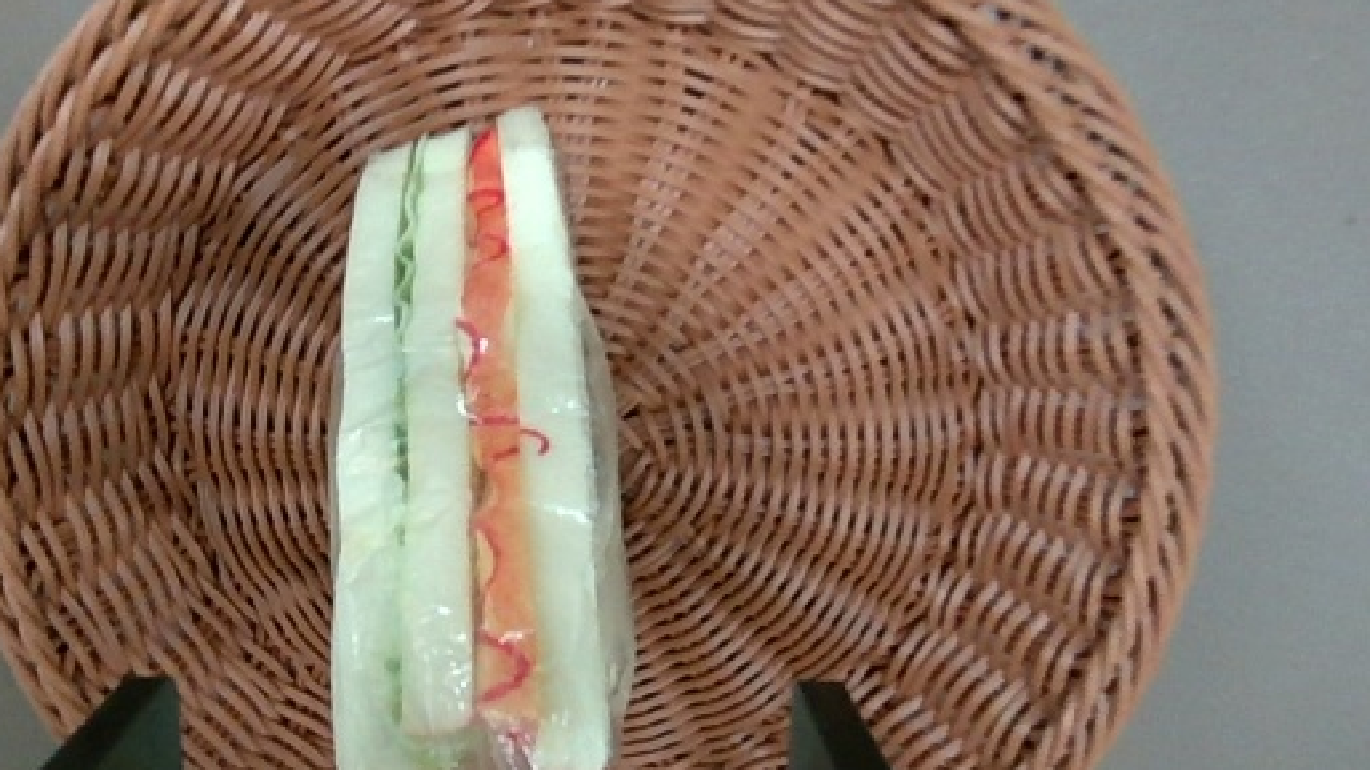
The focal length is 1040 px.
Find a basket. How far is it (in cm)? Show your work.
Pixel: (912, 243)
Opposite edges: (14, 669), (1132, 115)
Size in pixels = √((1132 − 14)² + (669 − 115)²) = 1248 px
Physical size ≈ 28.8 cm
Distance from the camera = focal length × physical size ÷ size in pixels = 1040 × 28.8 ÷ 1248 = 24.0 cm
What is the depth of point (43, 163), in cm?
22.5
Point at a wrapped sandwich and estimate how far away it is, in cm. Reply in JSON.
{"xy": [473, 488], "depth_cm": 19.3}
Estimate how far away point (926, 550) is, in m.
0.28
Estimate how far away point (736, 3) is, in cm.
24.0
